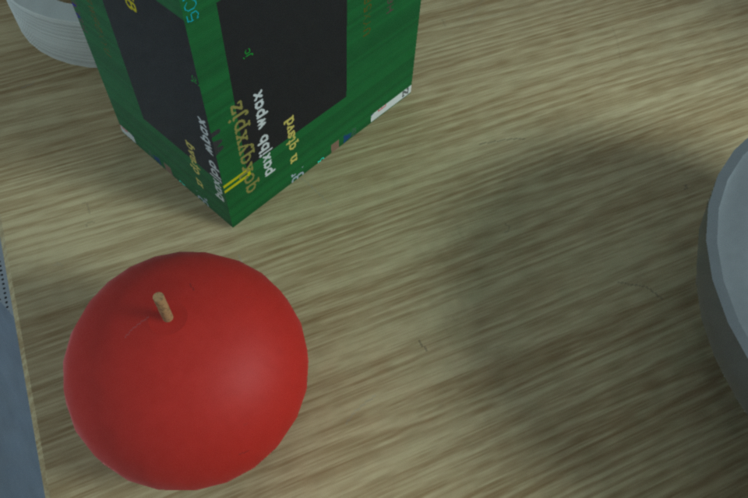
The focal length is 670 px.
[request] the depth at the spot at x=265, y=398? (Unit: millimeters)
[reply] around 165 mm
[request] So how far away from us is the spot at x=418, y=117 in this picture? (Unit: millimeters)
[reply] around 282 mm
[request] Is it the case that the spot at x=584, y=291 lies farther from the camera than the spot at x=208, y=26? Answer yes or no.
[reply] yes
